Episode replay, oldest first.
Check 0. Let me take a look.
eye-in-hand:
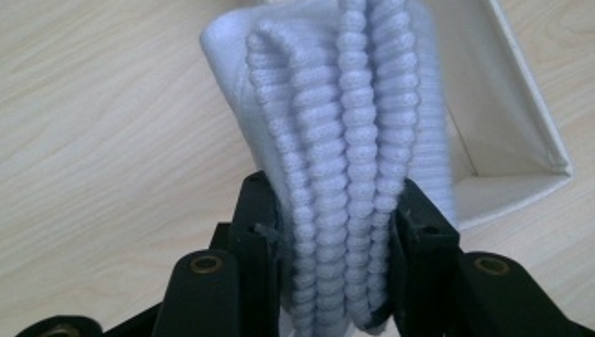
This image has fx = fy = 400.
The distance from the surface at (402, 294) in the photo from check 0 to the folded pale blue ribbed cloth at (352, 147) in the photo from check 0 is 0.032 metres.
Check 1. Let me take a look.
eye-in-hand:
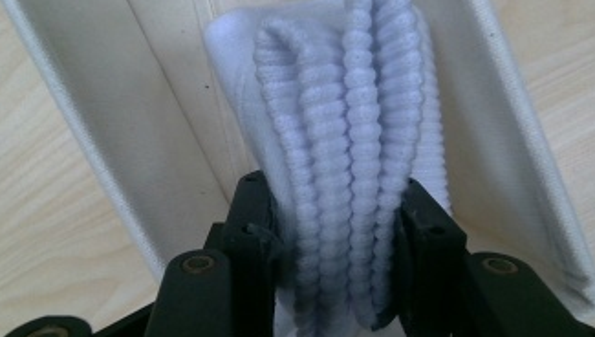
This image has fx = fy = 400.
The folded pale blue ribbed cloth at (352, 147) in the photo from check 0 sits 0.086 metres from the camera.
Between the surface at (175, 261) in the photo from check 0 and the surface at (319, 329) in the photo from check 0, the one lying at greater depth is the surface at (175, 261) in the photo from check 0.
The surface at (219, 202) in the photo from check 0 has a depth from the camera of 0.291 metres.
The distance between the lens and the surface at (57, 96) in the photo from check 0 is 0.294 metres.
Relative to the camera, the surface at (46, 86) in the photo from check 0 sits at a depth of 0.294 metres.
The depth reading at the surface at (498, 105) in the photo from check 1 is 0.102 metres.
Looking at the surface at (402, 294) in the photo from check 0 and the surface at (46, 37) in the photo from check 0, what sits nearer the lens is the surface at (402, 294) in the photo from check 0.
